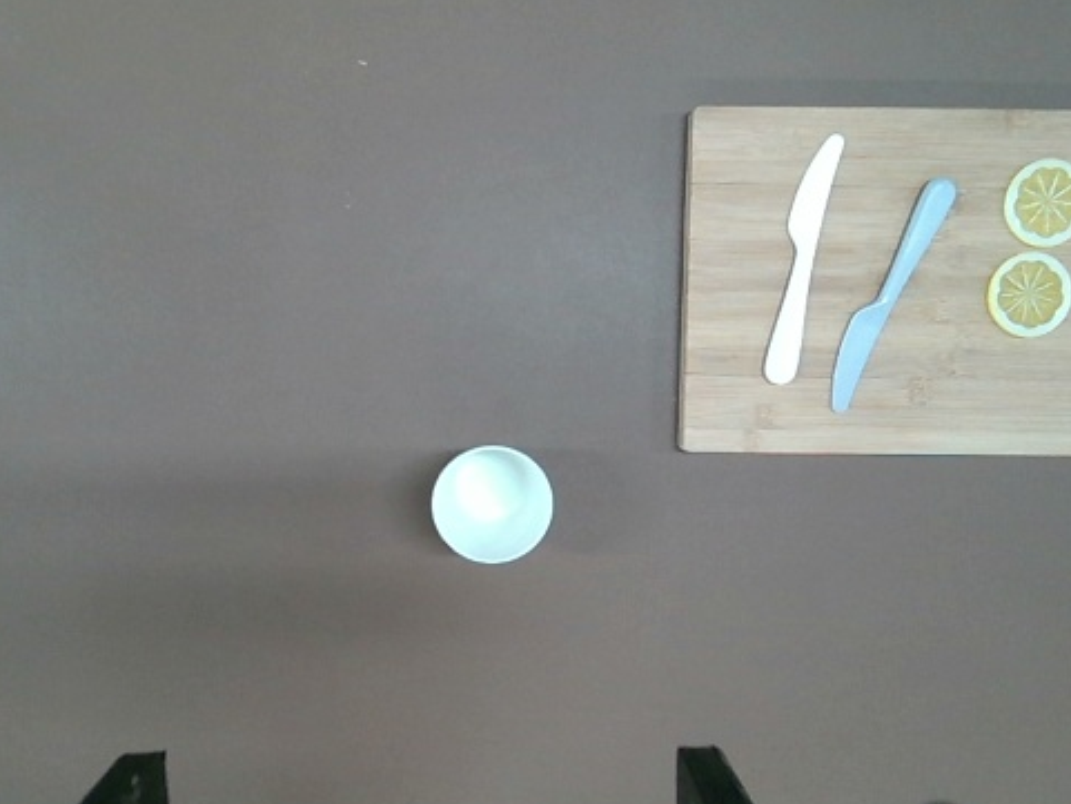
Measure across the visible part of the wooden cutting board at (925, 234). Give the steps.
True size ≈ 23.8 cm
Endpoints: (922, 454), (927, 111)
Size in the image = √((927 − 922)² + (454 − 111)²) = 343 px
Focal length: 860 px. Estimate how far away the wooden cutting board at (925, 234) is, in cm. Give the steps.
Distance = focal length × true size ÷ size in the image = 860 × 23.8 ÷ 343 = 59.7 cm
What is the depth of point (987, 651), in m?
0.641
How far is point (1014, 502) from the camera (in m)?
0.628
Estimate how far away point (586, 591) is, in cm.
63.9
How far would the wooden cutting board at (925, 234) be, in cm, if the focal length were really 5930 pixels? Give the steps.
Distance = focal length × true size ÷ size in the image = 5930 × 23.8 ÷ 343 = 411.5 cm
